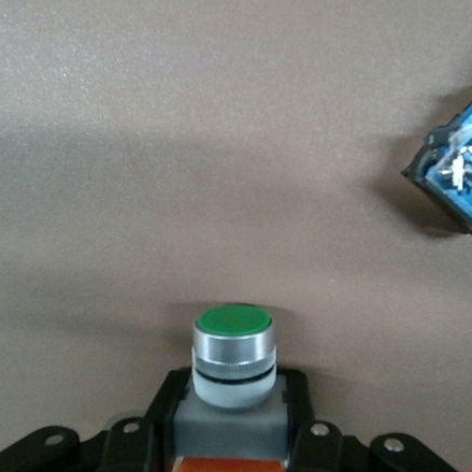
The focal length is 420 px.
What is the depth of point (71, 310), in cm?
15.3
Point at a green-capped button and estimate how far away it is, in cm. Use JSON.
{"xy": [231, 319], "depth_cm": 13.7}
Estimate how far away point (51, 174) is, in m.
0.142
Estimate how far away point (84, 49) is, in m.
0.132
